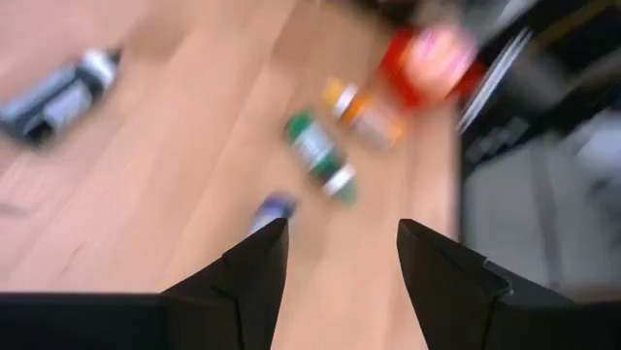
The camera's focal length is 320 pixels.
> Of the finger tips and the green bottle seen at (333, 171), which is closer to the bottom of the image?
The finger tips are closer to the bottom edge than the green bottle seen at (333, 171).
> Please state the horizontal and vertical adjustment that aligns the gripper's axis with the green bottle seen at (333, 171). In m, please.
Move the gripper 0.011m to the right and 0.058m down.
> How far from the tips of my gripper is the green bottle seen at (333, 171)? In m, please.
My estimate: 0.245m.
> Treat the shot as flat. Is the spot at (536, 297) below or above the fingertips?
In the shot, the spot at (536, 297) is below the fingertips.
